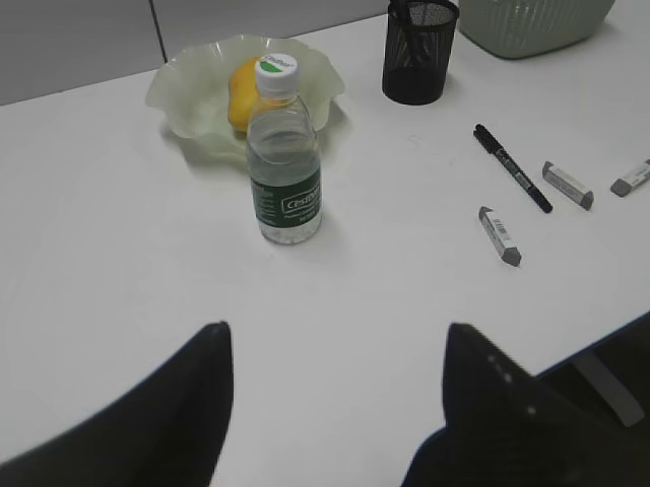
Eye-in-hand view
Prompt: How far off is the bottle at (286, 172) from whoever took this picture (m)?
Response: around 0.400 metres

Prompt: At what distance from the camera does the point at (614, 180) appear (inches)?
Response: around 20.6 inches

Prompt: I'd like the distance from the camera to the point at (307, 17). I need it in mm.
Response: around 732 millimetres

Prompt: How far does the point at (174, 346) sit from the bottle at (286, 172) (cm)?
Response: around 16.3 centimetres

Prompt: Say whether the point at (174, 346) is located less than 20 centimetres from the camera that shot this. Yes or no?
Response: no

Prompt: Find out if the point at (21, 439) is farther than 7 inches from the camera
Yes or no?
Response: yes

